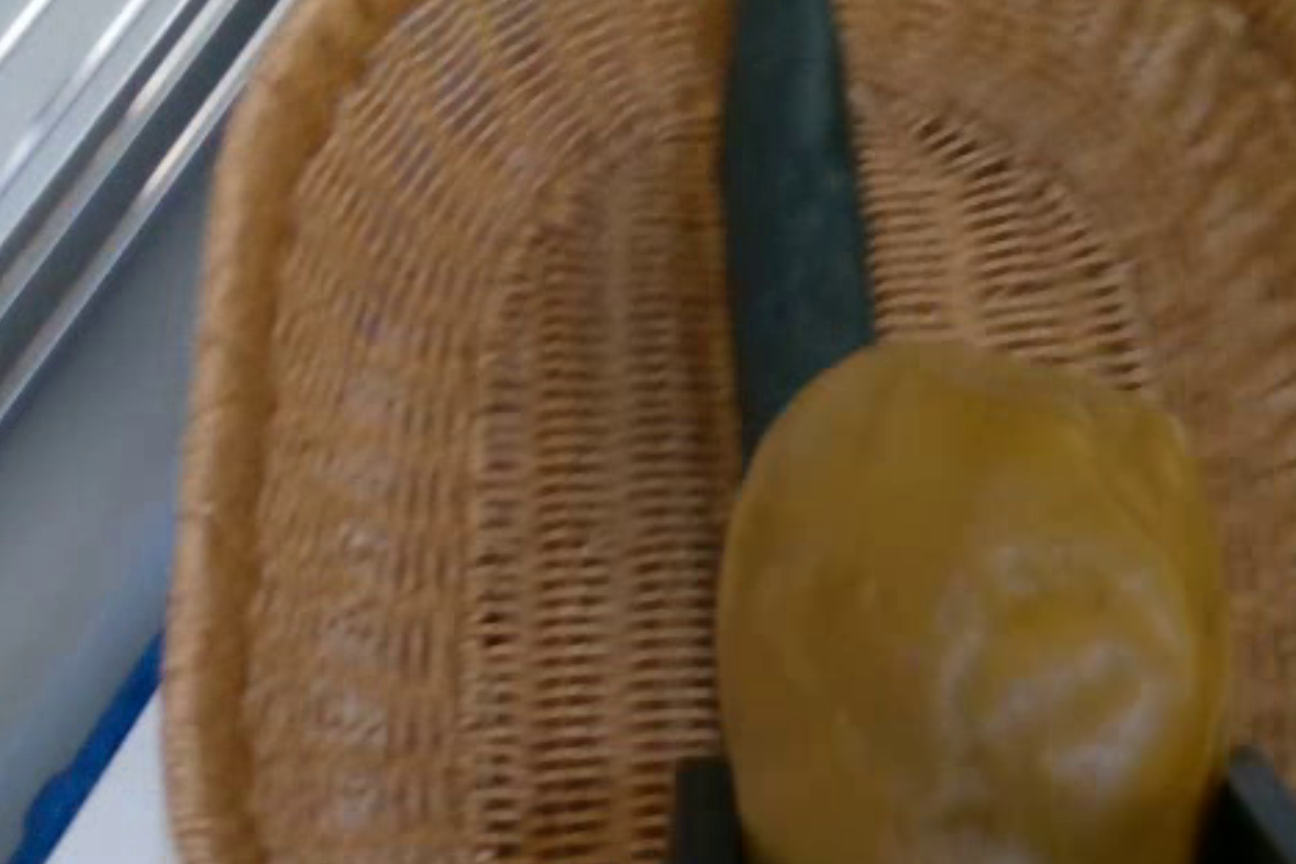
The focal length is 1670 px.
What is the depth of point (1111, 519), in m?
0.157
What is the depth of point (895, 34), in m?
0.463
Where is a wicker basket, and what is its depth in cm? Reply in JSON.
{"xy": [402, 571], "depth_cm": 40.2}
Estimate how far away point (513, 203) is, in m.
0.455
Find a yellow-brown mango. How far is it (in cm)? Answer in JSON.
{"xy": [978, 740], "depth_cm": 14.8}
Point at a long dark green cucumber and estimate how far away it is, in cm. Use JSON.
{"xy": [793, 186], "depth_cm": 38.7}
